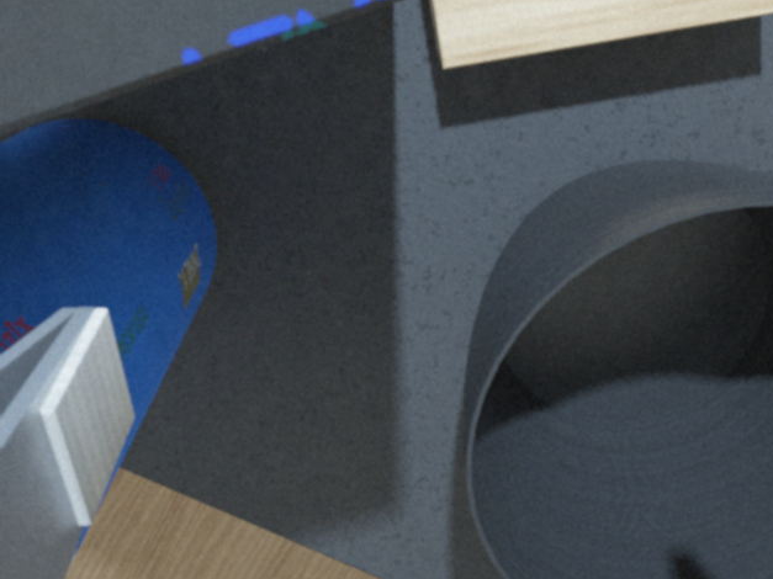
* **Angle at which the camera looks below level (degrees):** 67 deg
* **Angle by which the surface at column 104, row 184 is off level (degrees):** 90 deg
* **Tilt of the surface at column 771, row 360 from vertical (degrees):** 17 deg
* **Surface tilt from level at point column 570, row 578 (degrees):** 86 deg
